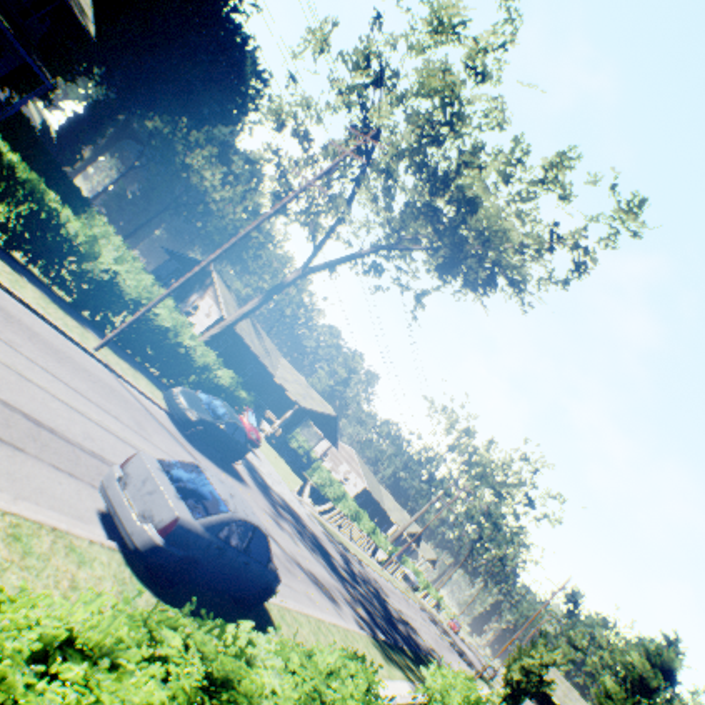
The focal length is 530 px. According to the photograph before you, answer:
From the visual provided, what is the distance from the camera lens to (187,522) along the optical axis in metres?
8.30

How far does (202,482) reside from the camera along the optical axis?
9.35 m

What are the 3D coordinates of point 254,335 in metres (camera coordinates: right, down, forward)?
(-9.08, -1.51, 50.10)

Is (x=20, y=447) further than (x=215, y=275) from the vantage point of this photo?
No

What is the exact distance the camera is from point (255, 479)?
26176mm

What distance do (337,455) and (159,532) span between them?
69.8 meters

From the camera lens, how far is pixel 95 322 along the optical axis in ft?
66.0

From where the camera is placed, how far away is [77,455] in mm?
9861

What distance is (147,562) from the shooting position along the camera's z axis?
322 inches

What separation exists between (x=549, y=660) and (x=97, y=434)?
46.3m

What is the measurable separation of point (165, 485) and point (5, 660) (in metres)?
6.21

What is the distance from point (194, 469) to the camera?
31.5ft

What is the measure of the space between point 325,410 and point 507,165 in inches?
1303

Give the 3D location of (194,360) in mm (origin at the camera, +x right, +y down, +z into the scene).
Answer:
(-6977, 391, 23880)

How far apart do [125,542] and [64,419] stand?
144 inches

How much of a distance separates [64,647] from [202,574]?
6.70 m

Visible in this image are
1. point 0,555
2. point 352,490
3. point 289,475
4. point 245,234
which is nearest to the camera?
point 0,555

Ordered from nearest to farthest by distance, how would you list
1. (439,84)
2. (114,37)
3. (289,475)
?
(439,84), (289,475), (114,37)

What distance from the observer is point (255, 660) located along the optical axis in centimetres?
479

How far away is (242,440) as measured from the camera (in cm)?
2210

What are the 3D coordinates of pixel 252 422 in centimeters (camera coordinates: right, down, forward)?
(-628, 447, 3403)

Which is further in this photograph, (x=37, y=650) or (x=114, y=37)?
(x=114, y=37)

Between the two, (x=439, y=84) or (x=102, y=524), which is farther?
(x=439, y=84)
